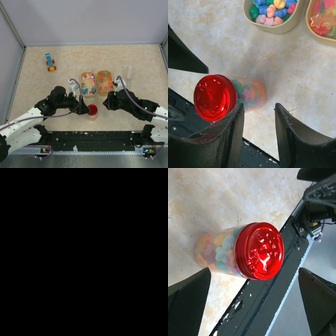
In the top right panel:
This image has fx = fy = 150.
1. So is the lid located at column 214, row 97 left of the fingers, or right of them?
From what I can see, left.
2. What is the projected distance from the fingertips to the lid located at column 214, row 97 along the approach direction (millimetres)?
Something like 33 mm.
